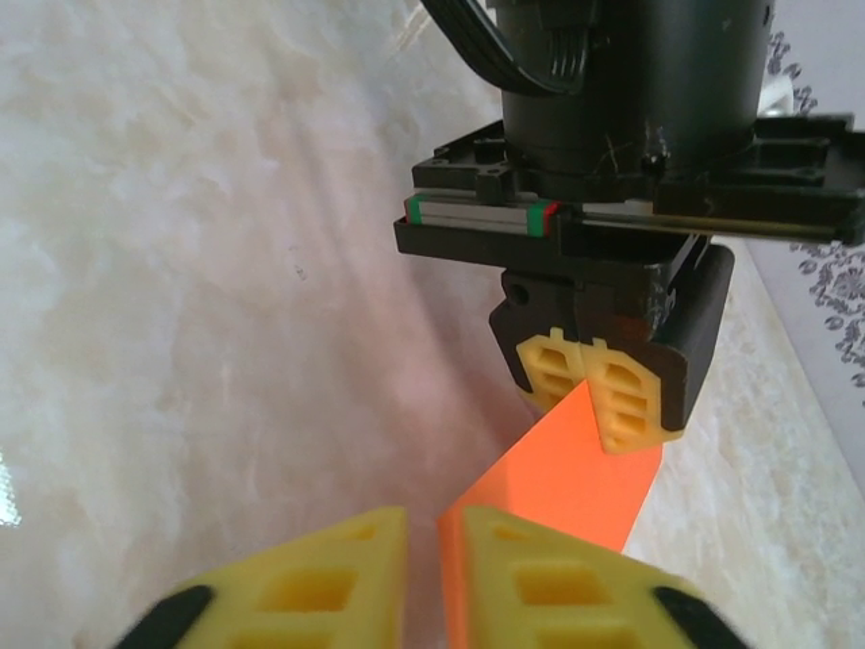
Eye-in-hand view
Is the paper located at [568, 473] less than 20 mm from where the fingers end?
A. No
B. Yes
A.
